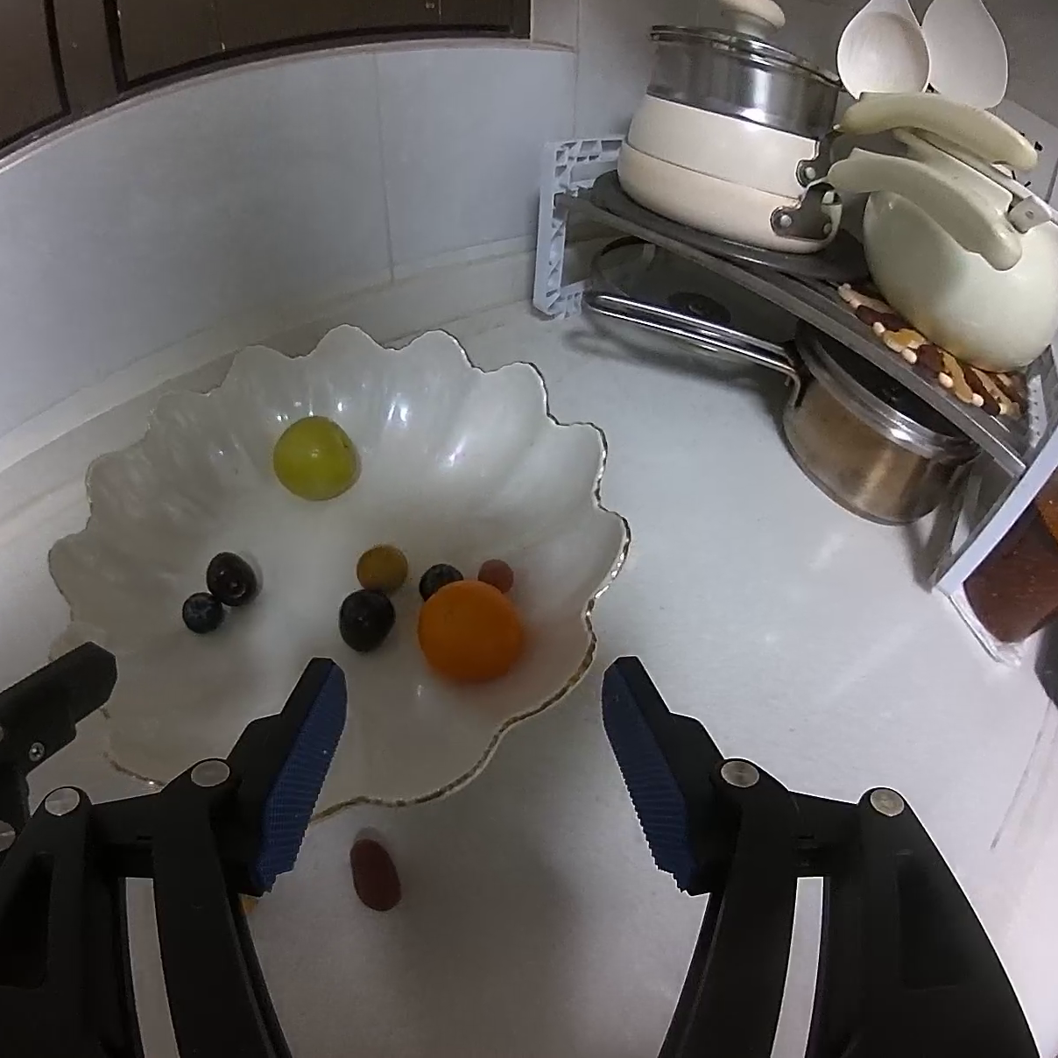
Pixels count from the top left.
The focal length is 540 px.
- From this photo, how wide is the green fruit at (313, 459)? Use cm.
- About 4.8 cm.
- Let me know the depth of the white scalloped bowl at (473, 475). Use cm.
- About 31.1 cm.
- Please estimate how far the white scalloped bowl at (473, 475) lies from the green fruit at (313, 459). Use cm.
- About 9.2 cm.
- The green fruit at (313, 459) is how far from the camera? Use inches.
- About 11.2 in.
